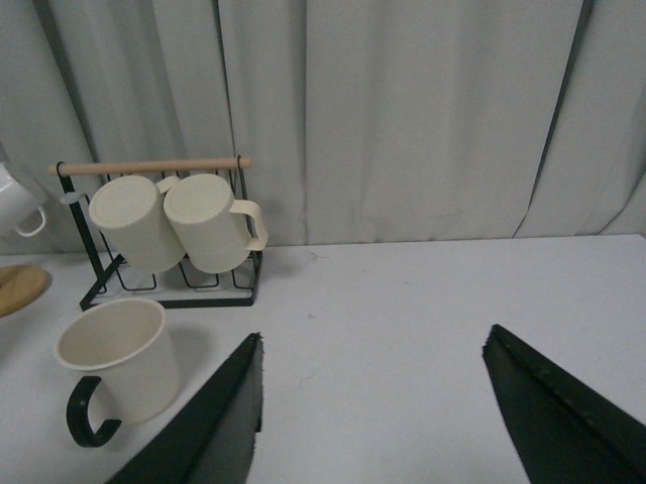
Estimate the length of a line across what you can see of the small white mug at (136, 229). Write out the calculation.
Physical size ~ 10.8 cm
Endpoints: (132, 175), (140, 268)
Apparent size = sqrt((140 - 132)**2 + (268 - 175)**2) = 93 px
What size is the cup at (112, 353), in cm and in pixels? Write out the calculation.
Physical size ~ 11.3 cm
Endpoints: (100, 305), (130, 423)
Apparent size = sqrt((130 - 100)**2 + (423 - 305)**2) = 122 px
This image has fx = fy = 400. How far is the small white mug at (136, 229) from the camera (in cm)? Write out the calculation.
Distance = focal length * physical size / apparent size = 400 * 10.8 / 93 = 46.5 cm
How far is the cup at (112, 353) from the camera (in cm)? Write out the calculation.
Distance = focal length * physical size / apparent size = 400 * 11.3 / 122 = 37.0 cm
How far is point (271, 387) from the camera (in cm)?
41.1
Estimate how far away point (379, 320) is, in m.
0.50
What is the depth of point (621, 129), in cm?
53.8
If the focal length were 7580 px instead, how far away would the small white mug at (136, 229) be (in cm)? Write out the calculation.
Distance = focal length * physical size / apparent size = 7580 * 10.8 / 93 = 880.3 cm
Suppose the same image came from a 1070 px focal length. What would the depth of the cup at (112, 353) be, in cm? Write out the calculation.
Distance = focal length * physical size / apparent size = 1070 * 11.3 / 122 = 99.1 cm
